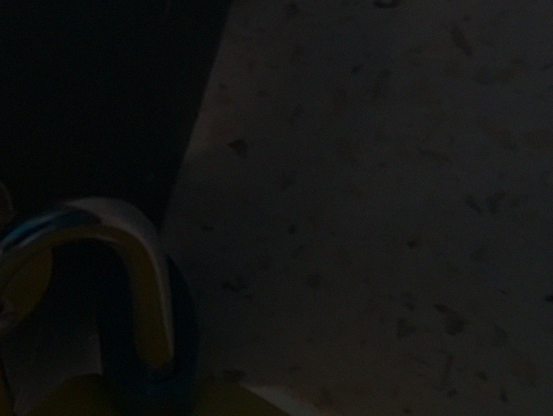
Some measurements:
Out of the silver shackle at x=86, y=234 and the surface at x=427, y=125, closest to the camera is the silver shackle at x=86, y=234.
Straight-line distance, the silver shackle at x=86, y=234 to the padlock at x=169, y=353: 2.0 cm.
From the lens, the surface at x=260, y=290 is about 10.2 cm away.
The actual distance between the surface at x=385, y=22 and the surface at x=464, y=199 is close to 2.1 cm.
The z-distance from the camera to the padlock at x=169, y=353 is 8.3 cm.
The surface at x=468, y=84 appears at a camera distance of 8.6 cm.
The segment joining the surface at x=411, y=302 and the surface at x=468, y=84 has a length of 2.6 cm.
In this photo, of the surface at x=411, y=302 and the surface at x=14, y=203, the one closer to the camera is the surface at x=14, y=203.
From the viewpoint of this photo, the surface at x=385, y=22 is 8.8 cm away.
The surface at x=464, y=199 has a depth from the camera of 8.9 cm.
